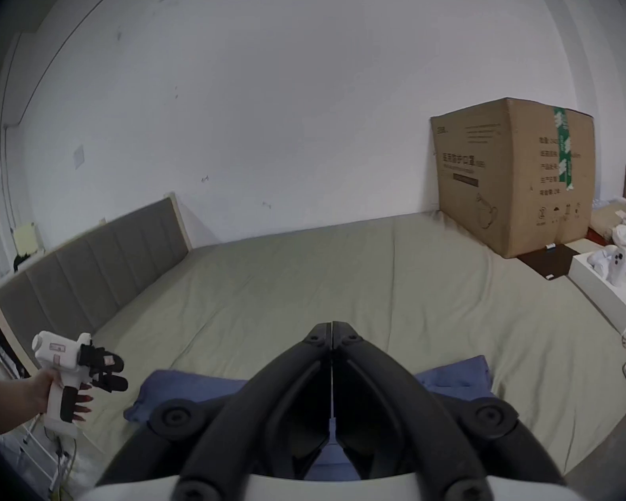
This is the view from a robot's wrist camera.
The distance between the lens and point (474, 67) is 70 centimeters.
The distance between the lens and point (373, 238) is 90 centimeters.
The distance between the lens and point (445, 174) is 91 centimeters.
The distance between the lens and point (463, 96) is 80 centimeters.
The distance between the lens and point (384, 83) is 84 centimeters.
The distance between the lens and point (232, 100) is 95 centimeters.
